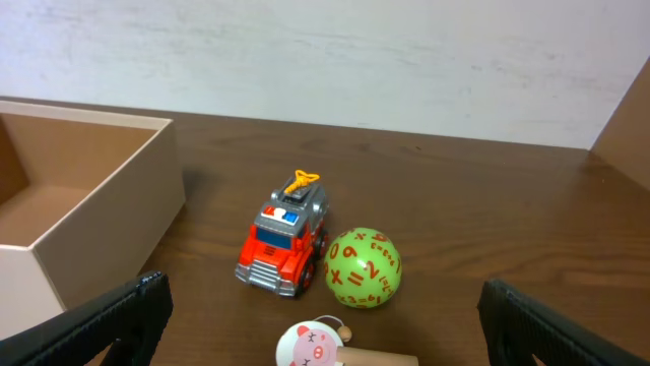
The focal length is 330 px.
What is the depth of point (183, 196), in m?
0.375
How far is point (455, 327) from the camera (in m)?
0.273
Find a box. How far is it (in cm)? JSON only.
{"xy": [93, 196], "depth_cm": 22.1}
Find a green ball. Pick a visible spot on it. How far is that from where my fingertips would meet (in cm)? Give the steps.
Where the fingertips would meet: at (321, 302), depth ≈ 9.5 cm
Green ball: at (362, 264), depth ≈ 25.0 cm
Ahead = object depth - fingertip depth = 25.0 - 9.5 = 15.5 cm
Right of the fingertips ≈ 3.1 cm
Down from the fingertips ≈ 2.8 cm
Straight-line distance = √(ahead² + right² + down²) = √(15.5² + 3.1² + 2.8²) = 16.1 cm
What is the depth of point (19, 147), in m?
0.352
